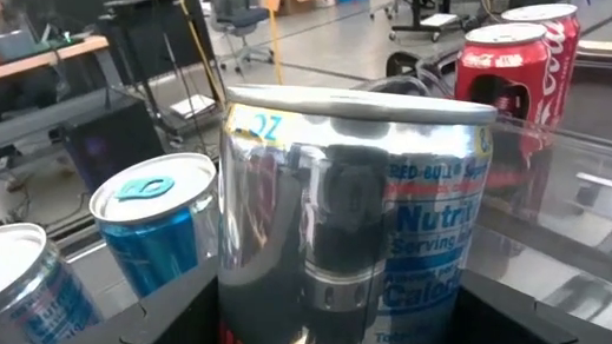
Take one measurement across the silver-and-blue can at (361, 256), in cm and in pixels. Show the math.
Physical span ≈ 4.9 cm
Edges: (220, 248), (462, 262)
Span in the image = √((462 − 220)² + (262 − 248)²) = 242 px
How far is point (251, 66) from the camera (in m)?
3.74
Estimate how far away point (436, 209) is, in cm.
6.7
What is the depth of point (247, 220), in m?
0.07
